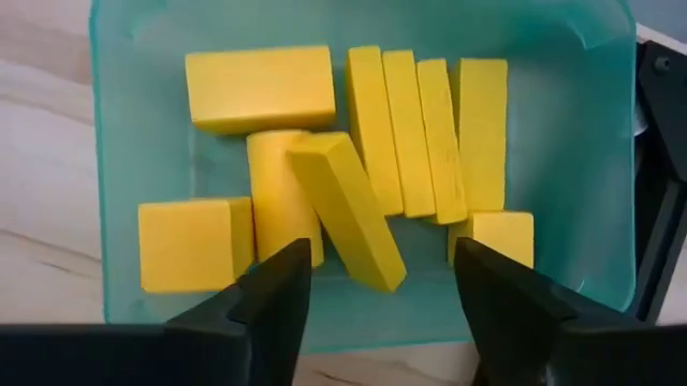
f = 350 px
1. distance the bin @ (581, 204) and the point at (394, 97)
[mm]
95 mm
2. Assess if the point at (250, 283) is at a larger distance from the camera than the bin @ (581, 204).
no
3. Of the point at (522, 320) and the point at (265, 198), which one is farther from the camera?
the point at (265, 198)
4. What distance is the point at (511, 19) from the camera at (mm)?
156 mm
5. Which is farther out, the point at (519, 70) or the point at (229, 101)?
the point at (519, 70)
6. What's the depth of the point at (394, 97) in this frame (mm)?
158 mm
